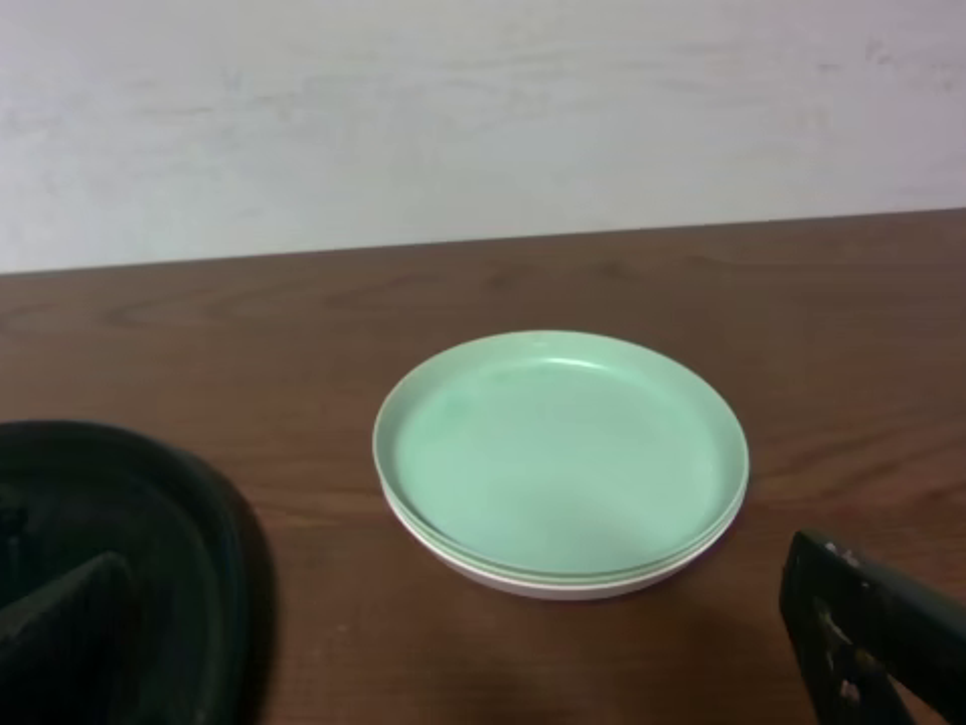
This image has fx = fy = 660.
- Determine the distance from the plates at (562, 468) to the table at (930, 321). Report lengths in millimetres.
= 291
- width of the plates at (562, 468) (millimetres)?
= 180
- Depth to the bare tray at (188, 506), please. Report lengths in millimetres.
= 337
